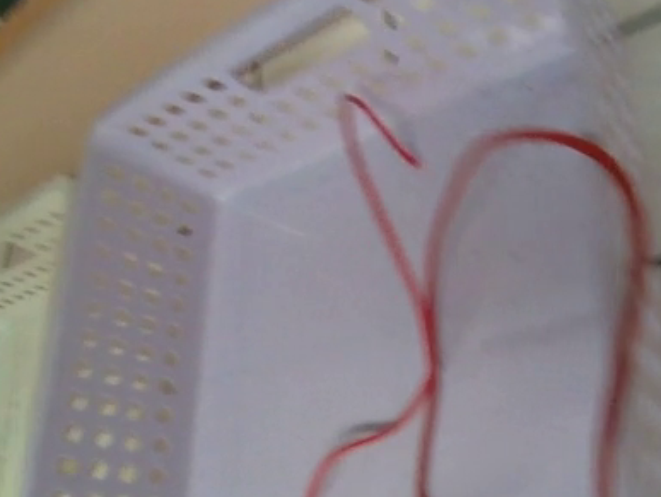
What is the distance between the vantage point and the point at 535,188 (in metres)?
0.261

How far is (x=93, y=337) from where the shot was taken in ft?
1.023

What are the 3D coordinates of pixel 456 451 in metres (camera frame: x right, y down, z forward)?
(0.047, 0.076, 0.244)

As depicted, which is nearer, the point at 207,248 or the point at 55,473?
the point at 55,473

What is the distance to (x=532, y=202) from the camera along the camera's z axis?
259 millimetres

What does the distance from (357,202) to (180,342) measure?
11.2cm

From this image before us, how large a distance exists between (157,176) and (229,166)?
38 millimetres

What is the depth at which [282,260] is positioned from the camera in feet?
1.130

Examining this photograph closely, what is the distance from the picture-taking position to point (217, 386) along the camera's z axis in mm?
340

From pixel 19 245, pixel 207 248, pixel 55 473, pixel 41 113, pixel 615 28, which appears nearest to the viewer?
pixel 615 28

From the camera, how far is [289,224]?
350 millimetres

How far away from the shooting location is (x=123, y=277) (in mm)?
328

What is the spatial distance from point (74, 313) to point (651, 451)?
24.7 centimetres

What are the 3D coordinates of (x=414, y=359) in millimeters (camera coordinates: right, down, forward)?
(34, 45, 270)

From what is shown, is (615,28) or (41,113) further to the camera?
(41,113)

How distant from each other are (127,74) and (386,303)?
261 millimetres

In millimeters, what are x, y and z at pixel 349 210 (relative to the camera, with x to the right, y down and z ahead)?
(9, -18, 324)

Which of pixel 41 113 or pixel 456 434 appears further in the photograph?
pixel 41 113

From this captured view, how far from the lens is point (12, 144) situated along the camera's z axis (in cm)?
52.0

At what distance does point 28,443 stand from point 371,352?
15.2 centimetres

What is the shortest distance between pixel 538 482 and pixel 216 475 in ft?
0.540

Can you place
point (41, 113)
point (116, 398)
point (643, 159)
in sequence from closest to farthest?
point (643, 159) < point (116, 398) < point (41, 113)

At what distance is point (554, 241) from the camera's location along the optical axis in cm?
24.7
